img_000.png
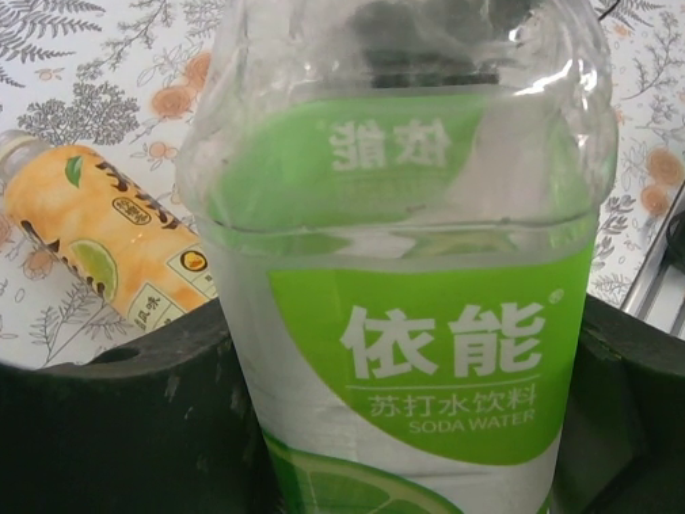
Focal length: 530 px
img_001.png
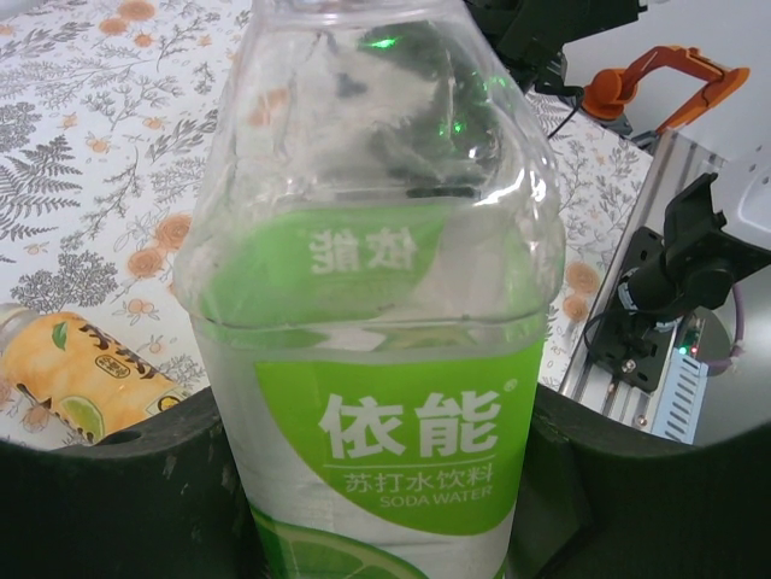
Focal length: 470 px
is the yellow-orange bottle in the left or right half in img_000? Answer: left
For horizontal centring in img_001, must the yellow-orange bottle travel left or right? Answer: right
